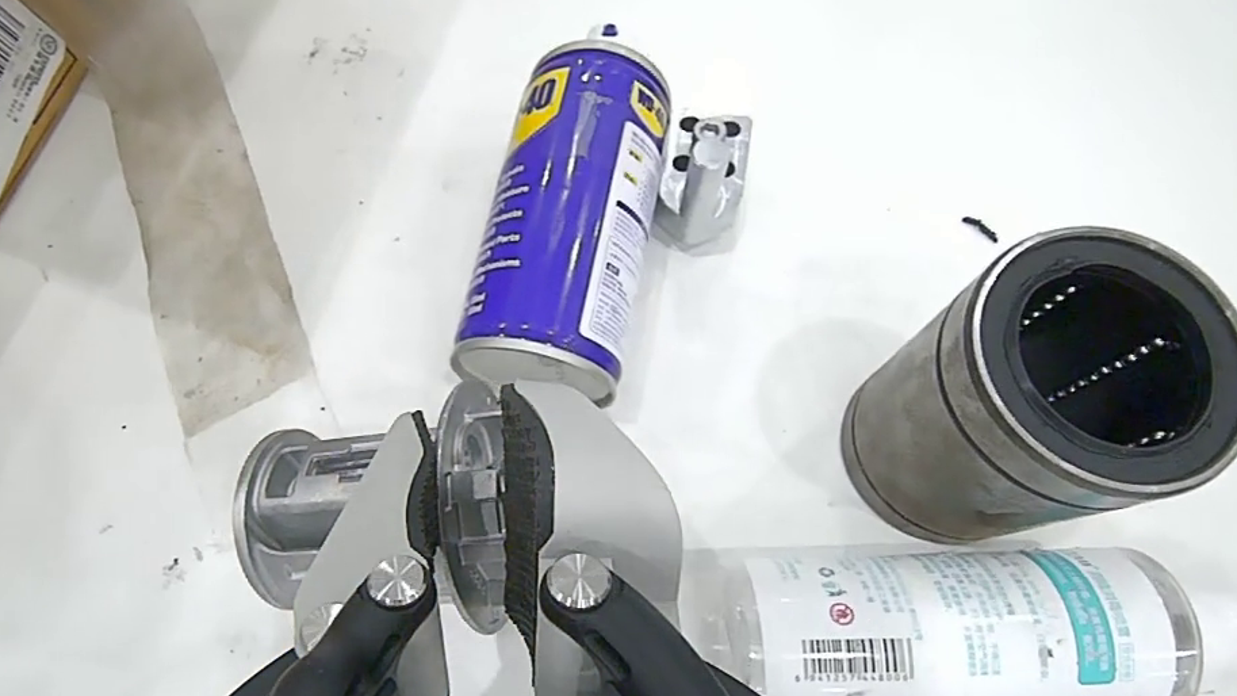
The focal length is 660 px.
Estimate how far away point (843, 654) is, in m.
0.13
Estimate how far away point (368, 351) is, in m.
0.20
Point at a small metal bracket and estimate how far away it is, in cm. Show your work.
Pixel: (708, 165)
Edge pixels: (689, 252), (720, 115)
Span in pixels = sqrt((720 - 689)^2 + (252 - 115)^2) = 140 px
Actual span: about 4.1 cm
Distance = focal length * actual span / span in pixels = 660 * 4.1 / 140 = 19.3 cm
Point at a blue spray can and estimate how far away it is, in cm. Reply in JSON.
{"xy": [563, 233], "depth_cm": 15.5}
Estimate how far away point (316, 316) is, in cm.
21.1
